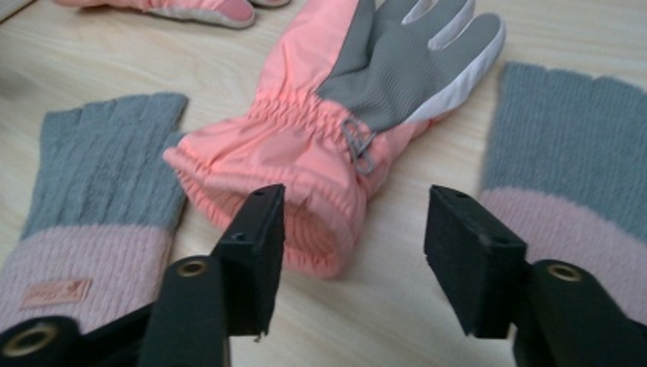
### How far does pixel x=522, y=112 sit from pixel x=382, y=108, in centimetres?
Roughly 8 cm.

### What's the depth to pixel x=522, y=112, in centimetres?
Roughly 18 cm.

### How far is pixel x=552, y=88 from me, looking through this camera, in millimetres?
Roughly 186 mm.

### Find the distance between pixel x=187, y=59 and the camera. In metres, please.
Roughly 0.25 m.

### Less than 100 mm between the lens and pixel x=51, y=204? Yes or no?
No.

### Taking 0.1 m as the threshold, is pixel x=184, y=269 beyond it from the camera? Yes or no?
No.

